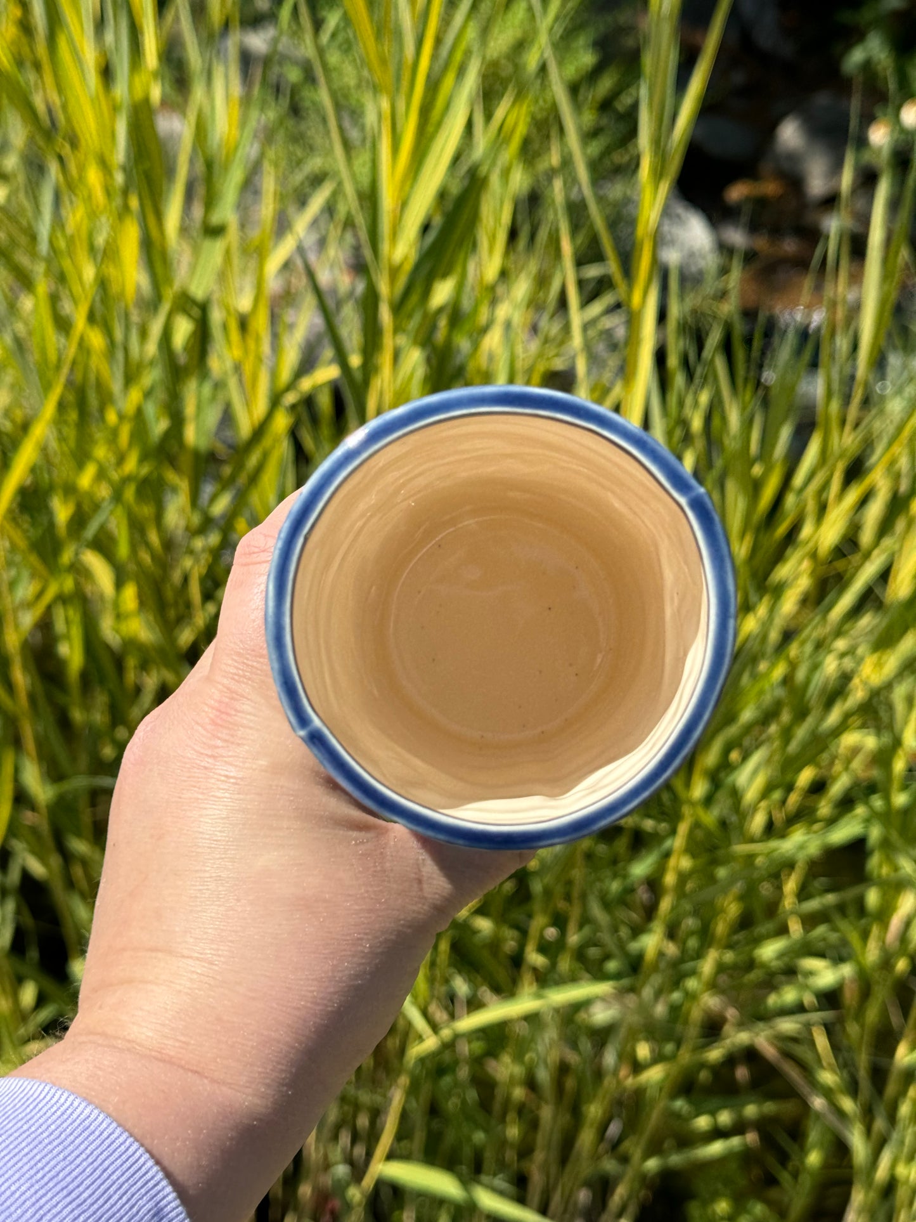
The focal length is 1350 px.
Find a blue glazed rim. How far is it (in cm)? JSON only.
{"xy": [499, 404], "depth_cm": 22.9}
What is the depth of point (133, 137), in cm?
26.9
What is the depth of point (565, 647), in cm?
29.3
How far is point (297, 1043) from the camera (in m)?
0.247
